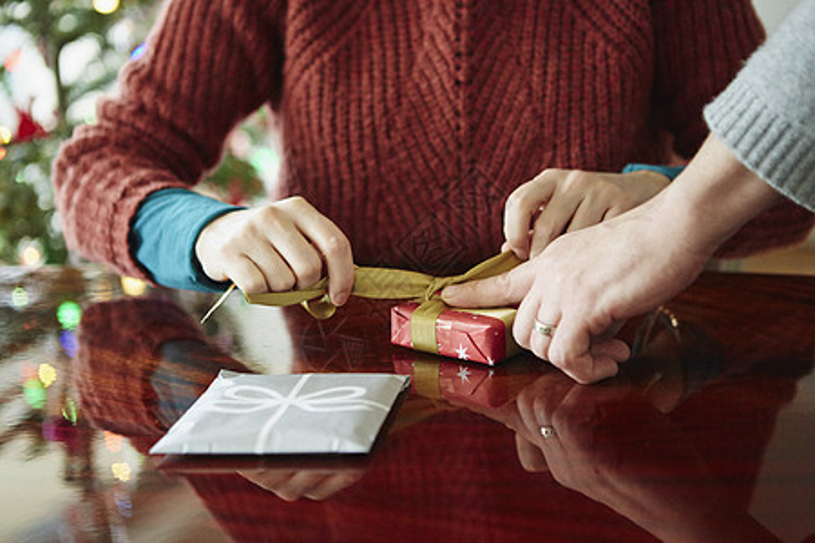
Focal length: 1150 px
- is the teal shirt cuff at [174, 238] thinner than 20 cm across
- yes
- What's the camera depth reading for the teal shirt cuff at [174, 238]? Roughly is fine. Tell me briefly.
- Roughly 98 cm from the viewpoint.
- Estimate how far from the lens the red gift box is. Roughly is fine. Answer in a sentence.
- It's 83 cm away.
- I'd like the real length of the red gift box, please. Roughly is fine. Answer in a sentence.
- I'd say 9 cm.
